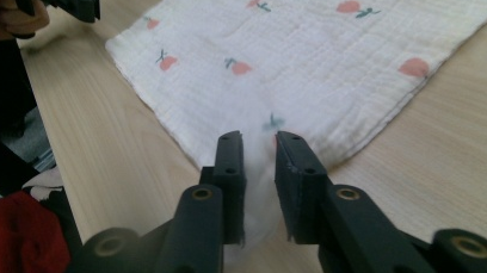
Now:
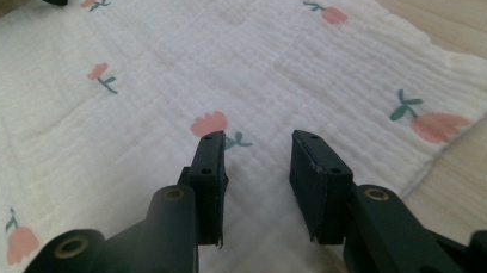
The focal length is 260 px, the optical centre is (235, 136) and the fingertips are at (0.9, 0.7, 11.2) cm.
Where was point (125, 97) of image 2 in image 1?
[276, 13]
